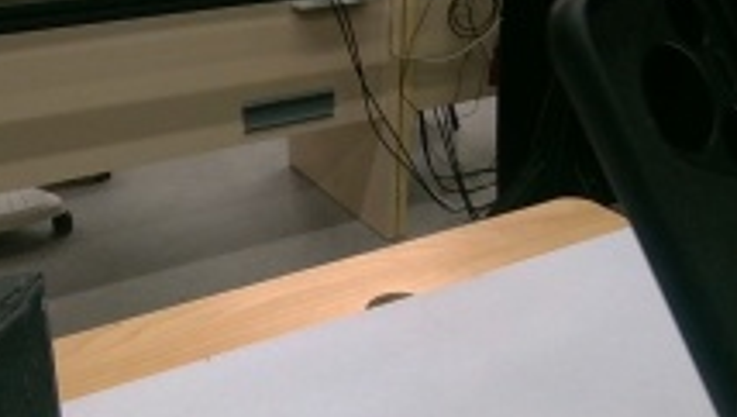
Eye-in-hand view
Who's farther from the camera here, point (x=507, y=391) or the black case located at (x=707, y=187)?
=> point (x=507, y=391)
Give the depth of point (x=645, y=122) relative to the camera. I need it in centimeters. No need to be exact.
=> 17 centimeters
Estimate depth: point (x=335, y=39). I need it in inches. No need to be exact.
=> 63 inches
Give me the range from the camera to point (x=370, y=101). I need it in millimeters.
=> 1706 millimeters
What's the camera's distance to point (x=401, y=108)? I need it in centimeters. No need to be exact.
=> 175 centimeters
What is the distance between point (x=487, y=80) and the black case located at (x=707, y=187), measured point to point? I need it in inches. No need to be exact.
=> 67 inches
